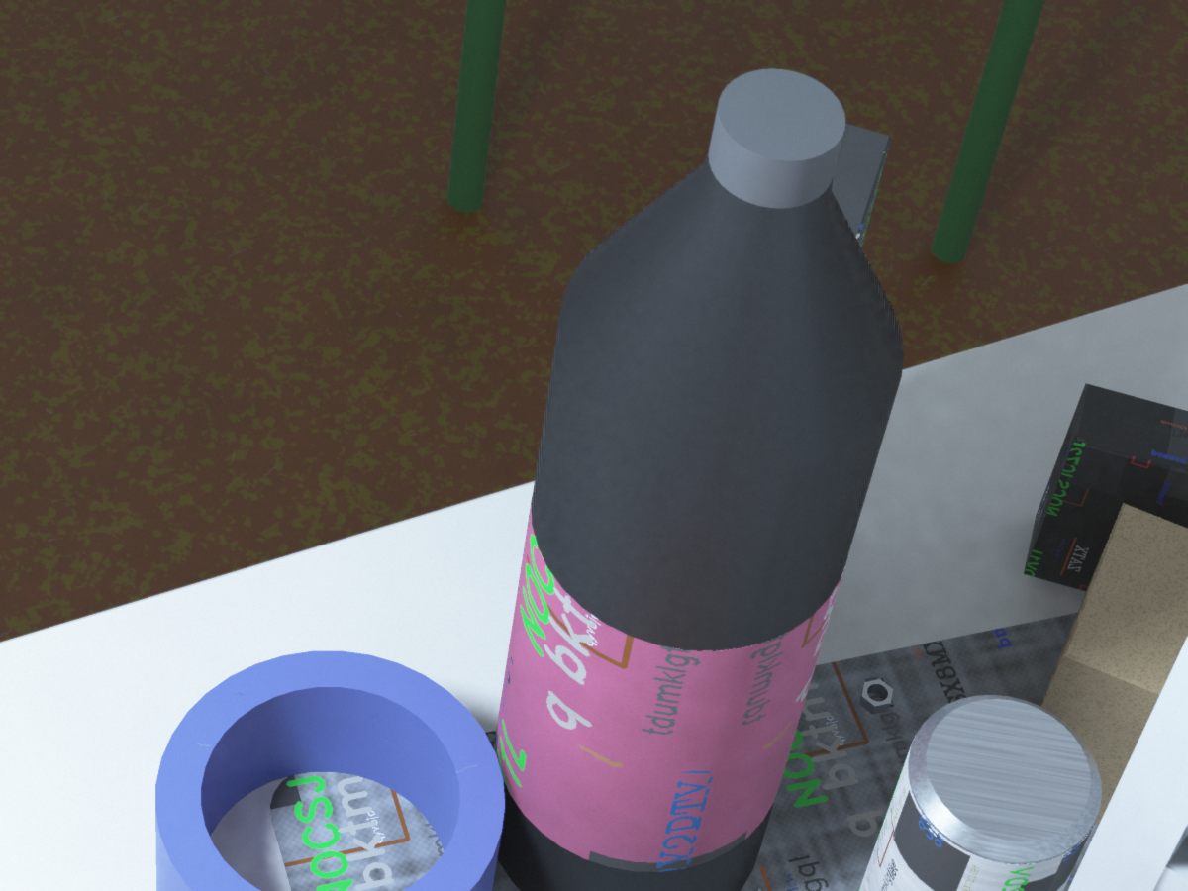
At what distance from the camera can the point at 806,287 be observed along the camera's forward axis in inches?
27.29

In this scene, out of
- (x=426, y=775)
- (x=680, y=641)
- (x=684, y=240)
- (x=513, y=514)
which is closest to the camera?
(x=684, y=240)

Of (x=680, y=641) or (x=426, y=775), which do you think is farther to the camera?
(x=426, y=775)

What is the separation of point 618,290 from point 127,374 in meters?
1.435

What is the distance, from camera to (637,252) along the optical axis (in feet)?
2.326

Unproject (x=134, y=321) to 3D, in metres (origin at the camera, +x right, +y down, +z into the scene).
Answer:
(-0.338, -0.091, 2.137)

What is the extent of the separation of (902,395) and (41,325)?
1204mm

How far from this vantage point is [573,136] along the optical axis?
2306 mm

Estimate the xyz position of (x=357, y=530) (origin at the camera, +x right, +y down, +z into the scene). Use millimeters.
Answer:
(-166, 59, 2040)

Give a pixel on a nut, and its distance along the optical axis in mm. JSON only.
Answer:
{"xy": [878, 689], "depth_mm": 954}

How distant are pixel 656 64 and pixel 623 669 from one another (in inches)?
64.13

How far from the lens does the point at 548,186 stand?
226.8cm

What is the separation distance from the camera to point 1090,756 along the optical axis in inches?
31.09

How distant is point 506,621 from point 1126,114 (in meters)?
1.543

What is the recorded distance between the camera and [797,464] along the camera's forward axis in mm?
711

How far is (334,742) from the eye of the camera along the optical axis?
0.901 m

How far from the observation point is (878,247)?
2266mm

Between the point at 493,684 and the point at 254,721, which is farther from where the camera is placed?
the point at 493,684
